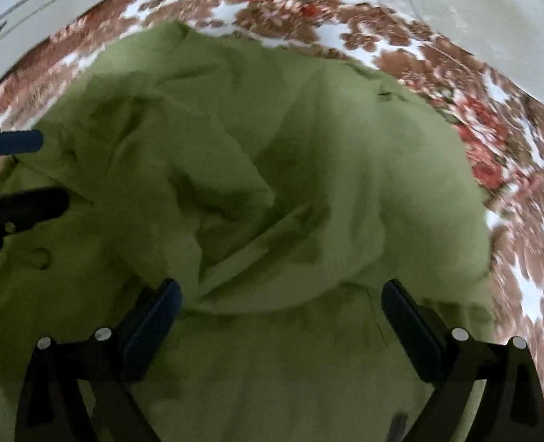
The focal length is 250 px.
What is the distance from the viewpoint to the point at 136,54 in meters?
0.31

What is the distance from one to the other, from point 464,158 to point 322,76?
22.4cm

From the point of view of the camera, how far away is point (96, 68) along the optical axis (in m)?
0.29

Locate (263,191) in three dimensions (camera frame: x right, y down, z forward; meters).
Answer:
(-0.006, -0.022, 0.186)

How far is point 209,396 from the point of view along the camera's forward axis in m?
0.13

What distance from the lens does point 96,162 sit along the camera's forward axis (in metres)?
0.21

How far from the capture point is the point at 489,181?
294 mm

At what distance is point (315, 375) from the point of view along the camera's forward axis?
14.9cm

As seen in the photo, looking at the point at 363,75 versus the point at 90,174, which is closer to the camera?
the point at 90,174

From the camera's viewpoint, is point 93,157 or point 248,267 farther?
point 93,157

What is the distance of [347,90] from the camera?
253 mm

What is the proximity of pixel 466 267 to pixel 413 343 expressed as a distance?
6.88 inches

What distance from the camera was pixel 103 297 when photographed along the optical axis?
6.35 inches

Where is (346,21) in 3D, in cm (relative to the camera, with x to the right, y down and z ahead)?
(17.4, -48.1, 43.6)

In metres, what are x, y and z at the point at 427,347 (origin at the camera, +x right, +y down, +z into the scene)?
(0.055, 0.046, 0.067)

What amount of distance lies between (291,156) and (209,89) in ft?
0.43

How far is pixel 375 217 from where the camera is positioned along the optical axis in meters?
0.21

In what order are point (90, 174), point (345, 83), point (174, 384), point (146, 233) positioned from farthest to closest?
1. point (345, 83)
2. point (90, 174)
3. point (146, 233)
4. point (174, 384)

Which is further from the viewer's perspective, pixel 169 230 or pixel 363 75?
pixel 363 75

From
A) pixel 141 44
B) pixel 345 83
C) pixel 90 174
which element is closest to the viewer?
pixel 90 174

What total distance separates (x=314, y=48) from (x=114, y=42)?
450 mm

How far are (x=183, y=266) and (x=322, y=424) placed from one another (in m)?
0.15

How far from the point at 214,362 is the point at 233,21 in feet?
2.01
